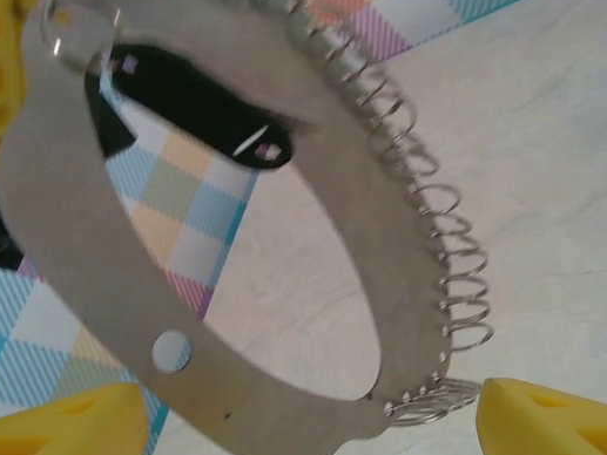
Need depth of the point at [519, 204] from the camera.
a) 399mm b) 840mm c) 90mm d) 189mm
a
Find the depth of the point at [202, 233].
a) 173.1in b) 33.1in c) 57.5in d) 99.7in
b
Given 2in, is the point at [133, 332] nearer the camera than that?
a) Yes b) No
b
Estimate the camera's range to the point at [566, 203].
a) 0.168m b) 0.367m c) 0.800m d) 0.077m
b
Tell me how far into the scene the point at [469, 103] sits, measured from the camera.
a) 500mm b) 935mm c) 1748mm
a
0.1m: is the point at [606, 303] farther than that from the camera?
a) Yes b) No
a
